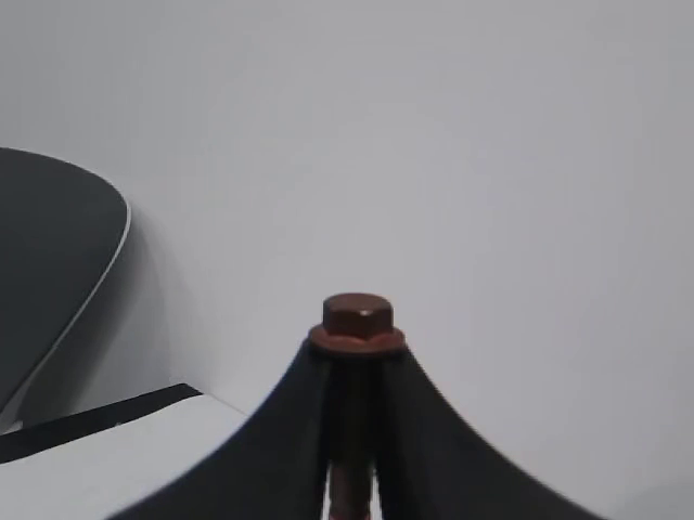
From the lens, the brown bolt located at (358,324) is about 0.110 metres away.
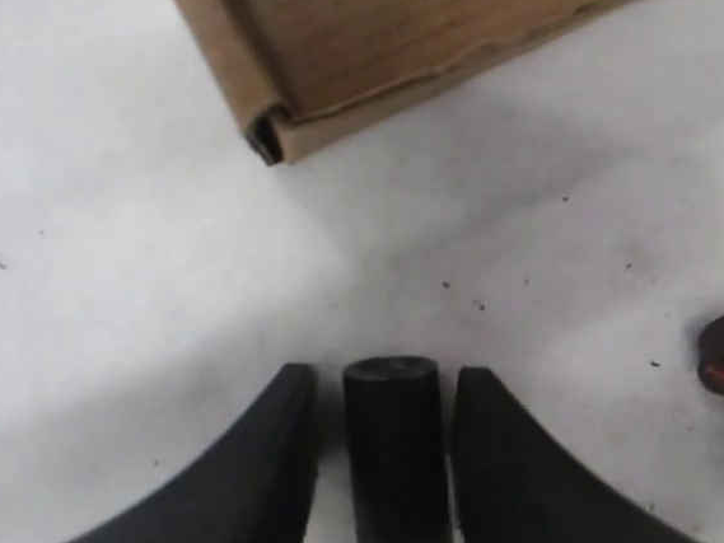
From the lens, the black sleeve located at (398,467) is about 0.107 metres away.
